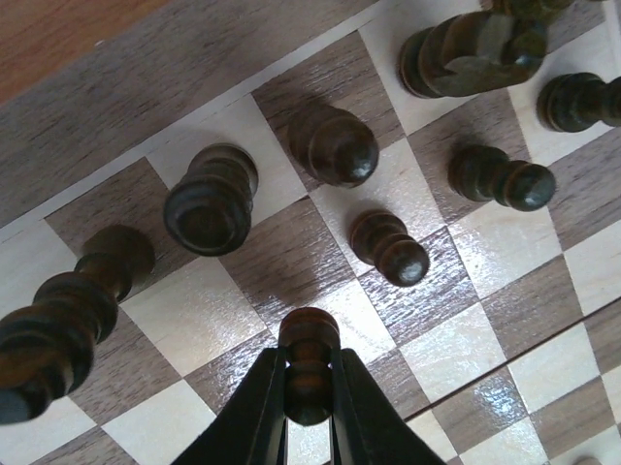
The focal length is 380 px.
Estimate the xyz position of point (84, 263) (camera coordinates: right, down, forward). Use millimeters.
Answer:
(-49, 7, 83)

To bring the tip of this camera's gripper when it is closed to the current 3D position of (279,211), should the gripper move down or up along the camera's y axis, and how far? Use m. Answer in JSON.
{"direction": "up", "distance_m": 0.041}

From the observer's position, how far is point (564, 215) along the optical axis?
0.116m

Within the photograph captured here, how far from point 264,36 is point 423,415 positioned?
129 millimetres

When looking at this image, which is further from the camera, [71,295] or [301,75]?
[301,75]

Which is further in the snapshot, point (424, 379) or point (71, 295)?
point (424, 379)

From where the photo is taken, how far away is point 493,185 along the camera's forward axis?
0.298 ft

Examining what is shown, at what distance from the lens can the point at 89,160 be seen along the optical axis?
9.2cm

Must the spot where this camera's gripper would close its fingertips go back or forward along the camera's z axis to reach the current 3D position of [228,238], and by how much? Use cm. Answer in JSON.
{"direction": "back", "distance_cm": 4.0}

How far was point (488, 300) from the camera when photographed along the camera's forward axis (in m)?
0.122

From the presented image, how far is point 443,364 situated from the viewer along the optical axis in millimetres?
127

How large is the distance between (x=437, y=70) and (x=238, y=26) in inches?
1.83

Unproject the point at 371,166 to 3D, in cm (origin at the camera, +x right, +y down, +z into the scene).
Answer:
(1.0, -1.1, 6.1)

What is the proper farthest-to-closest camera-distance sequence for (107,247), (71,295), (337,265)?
(337,265) → (107,247) → (71,295)

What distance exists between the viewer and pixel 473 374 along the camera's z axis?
0.427 ft

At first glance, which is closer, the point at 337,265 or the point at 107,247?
the point at 107,247

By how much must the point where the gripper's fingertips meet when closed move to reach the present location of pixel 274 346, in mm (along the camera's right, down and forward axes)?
(-11, 0, 20)

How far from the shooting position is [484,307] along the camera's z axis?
12.2cm

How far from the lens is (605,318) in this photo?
0.131 meters

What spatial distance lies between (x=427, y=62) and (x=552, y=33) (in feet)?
0.153

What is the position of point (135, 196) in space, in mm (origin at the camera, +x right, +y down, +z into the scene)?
(-44, -10, 97)

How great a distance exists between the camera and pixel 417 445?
0.053 m

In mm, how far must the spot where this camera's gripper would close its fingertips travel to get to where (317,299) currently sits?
23

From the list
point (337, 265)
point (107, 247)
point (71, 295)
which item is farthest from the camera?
point (337, 265)

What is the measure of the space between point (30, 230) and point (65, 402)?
54 millimetres

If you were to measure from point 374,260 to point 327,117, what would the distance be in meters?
0.038

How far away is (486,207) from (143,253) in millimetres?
97
